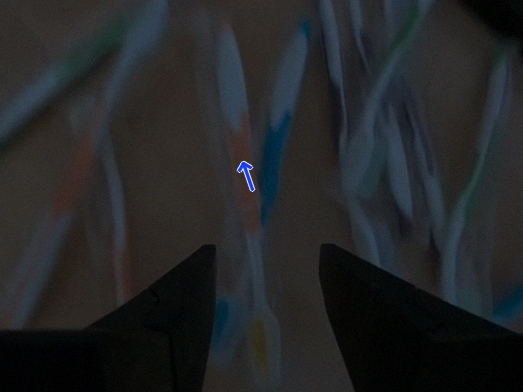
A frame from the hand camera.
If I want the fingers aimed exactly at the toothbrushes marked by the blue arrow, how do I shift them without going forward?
Left 0.005m, up 0.008m.

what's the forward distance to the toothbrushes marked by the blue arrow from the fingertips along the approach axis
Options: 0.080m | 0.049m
0.080m

